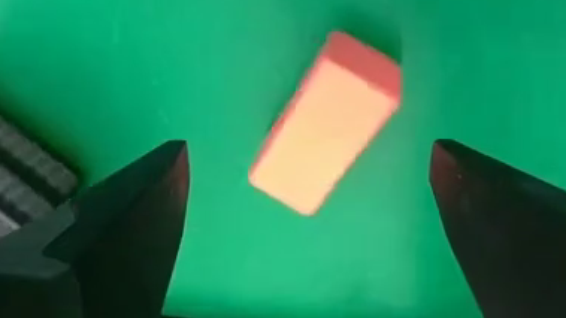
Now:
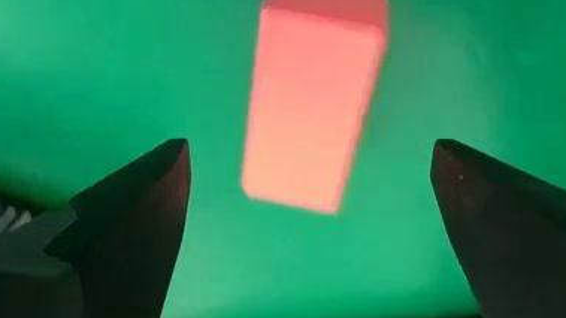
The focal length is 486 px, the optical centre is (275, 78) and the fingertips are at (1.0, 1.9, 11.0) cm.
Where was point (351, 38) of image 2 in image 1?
[373, 93]
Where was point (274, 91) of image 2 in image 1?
[307, 115]
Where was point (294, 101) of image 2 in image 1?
[319, 126]
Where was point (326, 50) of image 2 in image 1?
[354, 98]
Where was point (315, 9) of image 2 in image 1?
[354, 70]
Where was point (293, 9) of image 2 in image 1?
[338, 61]
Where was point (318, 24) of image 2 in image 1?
[355, 80]
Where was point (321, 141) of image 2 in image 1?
[324, 160]
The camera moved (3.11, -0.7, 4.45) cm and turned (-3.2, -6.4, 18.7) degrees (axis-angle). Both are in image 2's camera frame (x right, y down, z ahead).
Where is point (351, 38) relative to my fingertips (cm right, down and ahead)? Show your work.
Same point in image 1: (373, 93)
Lens distortion: small
Corrected for the turn = (373, 93) rotated by (3.2, 6.4, -18.7) degrees = (425, 24)
Parallax in x = 425 − 351 = 74 px
Pixels from centre = 425 − 275 = 150 px
Depth = (focal length × move right − pixels from centre × move ahead) ÷ parallax = (486 × 3.11 − 150 × 4.45) ÷ 74 = (1511.46 − 667.5) ÷ 74 = 843.96 ÷ 74 = 11.4 cm
Right of the camera = (x − centre x) × depth ÷ focal length = (351 − 275) × 11.4 ÷ 486 = 1.8 cm
Down from the camera = (y − centre y) × depth ÷ focal length = (38 − 78) × 11.4 ÷ 486 = -0.9 cm
Offset = (right, down, depth) − fingertips = (1.8, -0.9, 11.4) − (1.0, 1.9, 11.0) = (0.8, -2.8, 0.4) cm
Between the fingers? no
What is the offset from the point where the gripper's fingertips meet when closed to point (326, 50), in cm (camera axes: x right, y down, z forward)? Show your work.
Same point in image 1: (354, 98)
Lens distortion: small
Corrected for the turn = (354, 98) rotated by (3.2, 6.4, -18.7) degrees = (408, 35)
Parallax in x = 408 − 326 = 82 px
Pixels from centre = 408 − 275 = 133 px
Depth = (focal length × move right − pixels from centre × move ahead) ÷ parallax = (486 × 3.11 − 133 × 4.45) ÷ 82 = (1511.46 − 591.85) ÷ 82 = 919.61 ÷ 82 = 11.2 cm
Right of the camera = (x − centre x) × depth ÷ focal length = (326 − 275) × 11.2 ÷ 486 = 1.2 cm
Down from the camera = (y − centre y) × depth ÷ focal length = (50 − 78) × 11.2 ÷ 486 = -0.6 cm
Offset = (right, down, depth) − fingertips = (1.2, -0.6, 11.2) − (1.0, 1.9, 11.0) = (0.2, -2.5, 0.2) cm
Between the fingers? no
